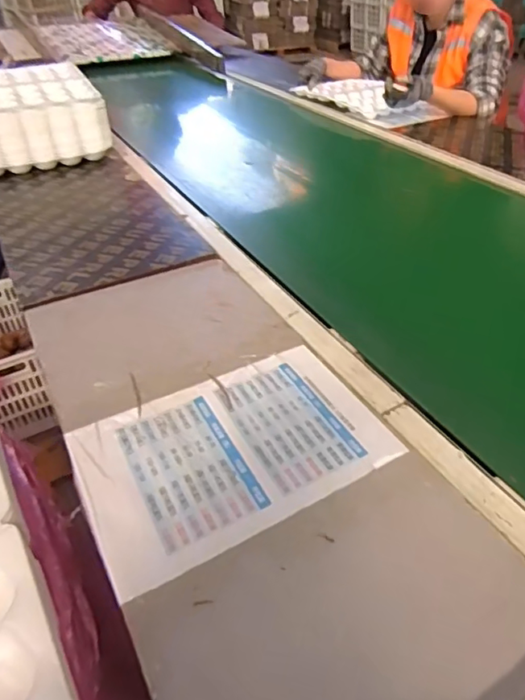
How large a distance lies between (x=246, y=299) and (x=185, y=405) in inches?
8.63

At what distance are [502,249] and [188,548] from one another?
5.852ft

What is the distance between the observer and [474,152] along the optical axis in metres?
1.276

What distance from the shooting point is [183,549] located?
1.587 ft

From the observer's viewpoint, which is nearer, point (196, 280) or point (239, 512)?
point (239, 512)

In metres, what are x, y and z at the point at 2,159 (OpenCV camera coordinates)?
(-0.562, -0.422, 1.236)

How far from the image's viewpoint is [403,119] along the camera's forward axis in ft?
5.241

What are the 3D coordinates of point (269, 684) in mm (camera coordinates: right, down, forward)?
(8, 235, 403)

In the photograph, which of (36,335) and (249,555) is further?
(36,335)

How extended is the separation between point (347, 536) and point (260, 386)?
215 millimetres

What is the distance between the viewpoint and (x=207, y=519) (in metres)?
0.501

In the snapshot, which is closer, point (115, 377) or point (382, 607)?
point (382, 607)

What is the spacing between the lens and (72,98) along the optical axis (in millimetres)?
1242

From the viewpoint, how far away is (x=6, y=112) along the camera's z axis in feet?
3.835

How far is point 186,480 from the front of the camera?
539mm

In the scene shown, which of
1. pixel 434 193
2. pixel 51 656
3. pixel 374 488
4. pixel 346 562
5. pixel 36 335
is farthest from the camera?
pixel 434 193

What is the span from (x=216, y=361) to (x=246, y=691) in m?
0.358

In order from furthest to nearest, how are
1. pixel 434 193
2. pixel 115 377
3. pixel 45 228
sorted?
pixel 434 193 → pixel 45 228 → pixel 115 377

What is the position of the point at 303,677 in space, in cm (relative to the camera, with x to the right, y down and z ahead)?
(3.2, 23.3, 40.3)

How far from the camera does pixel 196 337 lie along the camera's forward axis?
70.5cm

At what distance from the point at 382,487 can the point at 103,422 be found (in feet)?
0.998

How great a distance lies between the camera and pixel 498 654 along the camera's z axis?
0.389 metres

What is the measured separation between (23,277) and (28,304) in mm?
68
